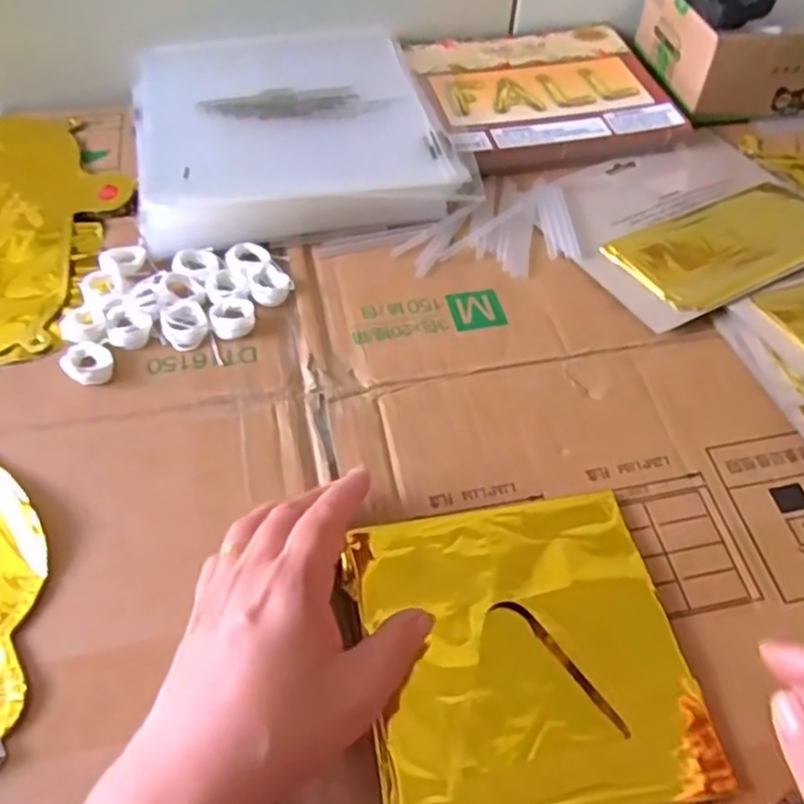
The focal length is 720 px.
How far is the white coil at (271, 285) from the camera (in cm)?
46.7
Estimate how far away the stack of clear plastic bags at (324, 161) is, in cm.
54.4
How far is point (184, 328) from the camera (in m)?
0.436
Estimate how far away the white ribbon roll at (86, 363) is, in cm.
42.0
